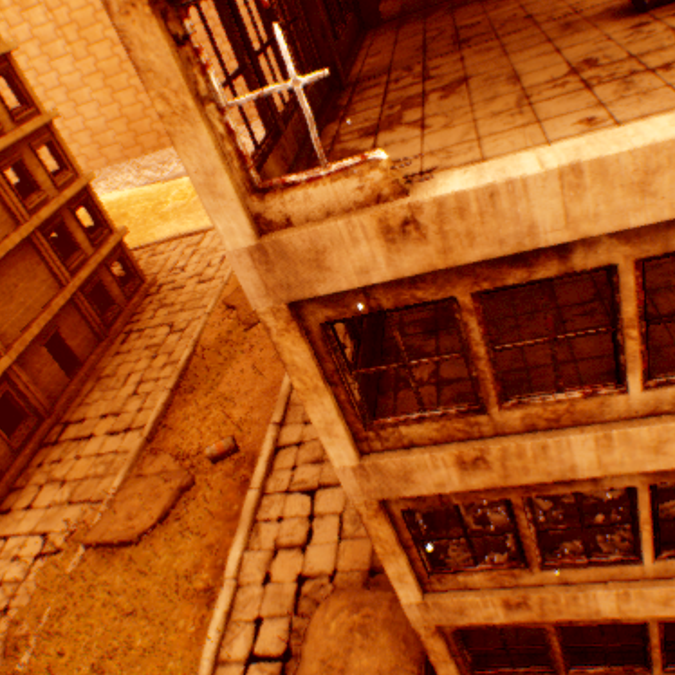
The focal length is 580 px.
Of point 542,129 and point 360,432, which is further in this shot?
point 360,432

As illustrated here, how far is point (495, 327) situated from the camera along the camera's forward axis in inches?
314

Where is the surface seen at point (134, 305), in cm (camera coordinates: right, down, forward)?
(-1024, -164, 2912)

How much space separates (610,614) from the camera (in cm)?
804

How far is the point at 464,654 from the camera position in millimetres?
9633

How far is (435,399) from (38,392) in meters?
20.1

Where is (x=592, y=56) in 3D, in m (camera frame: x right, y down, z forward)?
(2.85, -3.13, 6.29)

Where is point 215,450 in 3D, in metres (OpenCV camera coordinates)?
(-3.64, 3.34, 17.47)

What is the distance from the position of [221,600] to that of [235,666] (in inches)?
59.7

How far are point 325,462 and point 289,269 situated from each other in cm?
1134

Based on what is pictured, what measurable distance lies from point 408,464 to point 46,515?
1653cm

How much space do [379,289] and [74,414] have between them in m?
21.2

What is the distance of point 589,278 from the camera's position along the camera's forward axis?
813cm

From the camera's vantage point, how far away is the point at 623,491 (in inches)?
346

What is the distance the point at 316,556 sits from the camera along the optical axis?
44.9ft

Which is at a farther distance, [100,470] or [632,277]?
[100,470]

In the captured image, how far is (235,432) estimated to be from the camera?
61.5ft

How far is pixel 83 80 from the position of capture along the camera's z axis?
162 ft

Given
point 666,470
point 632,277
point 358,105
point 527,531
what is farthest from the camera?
point 358,105

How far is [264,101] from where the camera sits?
6.11 m

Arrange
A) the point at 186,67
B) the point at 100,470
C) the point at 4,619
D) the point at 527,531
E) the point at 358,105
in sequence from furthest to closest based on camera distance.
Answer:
the point at 100,470
the point at 4,619
the point at 358,105
the point at 527,531
the point at 186,67

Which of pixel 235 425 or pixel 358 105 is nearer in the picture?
pixel 358 105

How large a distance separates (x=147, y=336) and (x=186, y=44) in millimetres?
23606
